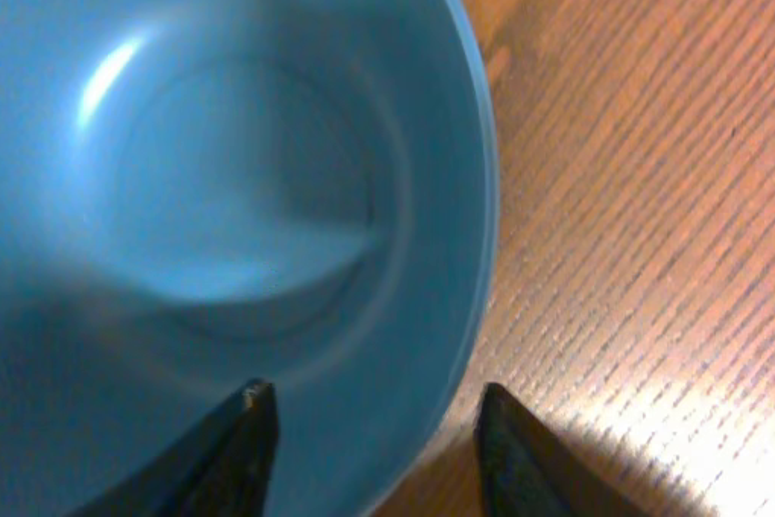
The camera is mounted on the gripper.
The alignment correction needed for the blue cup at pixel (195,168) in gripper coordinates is 59 mm left and 25 mm up.
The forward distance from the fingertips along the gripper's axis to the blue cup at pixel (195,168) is 86 mm.
